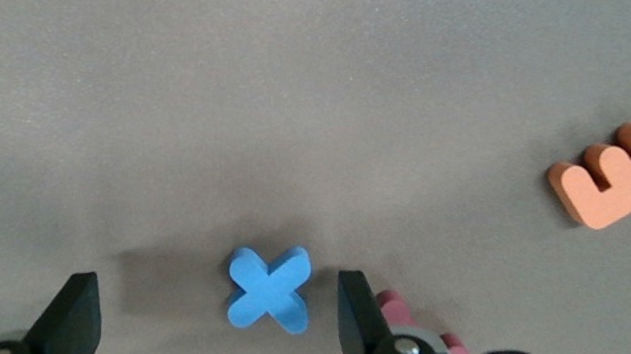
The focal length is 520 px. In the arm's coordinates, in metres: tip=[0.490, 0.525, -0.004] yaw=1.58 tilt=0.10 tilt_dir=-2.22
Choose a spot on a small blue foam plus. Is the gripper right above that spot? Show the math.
Small blue foam plus: at (270, 288)
Spot straight below the gripper: (217, 289)
Gap right in the image ≈ 0.017 m
Gap up in the image ≈ 0.005 m
Image right, in the arm's axes = (cos(yaw), sin(yaw)) = (cos(1.58), sin(1.58)) = (-0.009, 1.000)
Image up, in the arm's axes = (-sin(yaw), cos(yaw)) = (-1.000, -0.009)
Move = gap right × image right + gap up × image up = 0.017 × (-0.009, 1.000) + 0.005 × (-1.000, -0.009) = (-0.005, 0.017) m
Goal = tip + move = (0.490, 0.525) + (-0.005, 0.017) = (0.485, 0.542) m
Length of the move = √((-0.005)² + 0.017²) = 0.018 m
Lined up (within 0.02 m)? 0.018 < 0.02, so yes
